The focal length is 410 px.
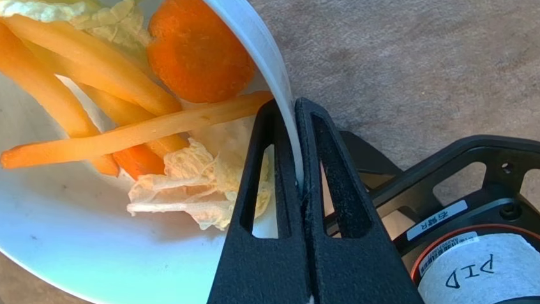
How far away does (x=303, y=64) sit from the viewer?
0.738 m

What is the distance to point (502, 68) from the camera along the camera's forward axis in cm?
71.2

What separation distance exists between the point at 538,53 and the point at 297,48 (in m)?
0.410

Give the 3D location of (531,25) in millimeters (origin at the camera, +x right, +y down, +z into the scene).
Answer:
(436, -210, 677)

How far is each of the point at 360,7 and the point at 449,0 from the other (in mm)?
144

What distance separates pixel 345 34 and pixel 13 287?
1.056 m

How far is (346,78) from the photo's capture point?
0.743m

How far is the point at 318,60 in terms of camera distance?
2.404 feet

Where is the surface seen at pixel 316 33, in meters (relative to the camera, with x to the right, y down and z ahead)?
(0.082, -0.208, 0.711)

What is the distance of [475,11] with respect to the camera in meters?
0.674

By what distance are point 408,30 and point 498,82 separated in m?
0.187

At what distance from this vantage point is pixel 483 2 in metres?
0.667

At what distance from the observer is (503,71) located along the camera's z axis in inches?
28.11

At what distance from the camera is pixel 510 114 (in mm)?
748

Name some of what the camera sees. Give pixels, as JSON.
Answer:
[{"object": "white dish", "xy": [9, 226]}, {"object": "scraps", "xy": [105, 72]}]
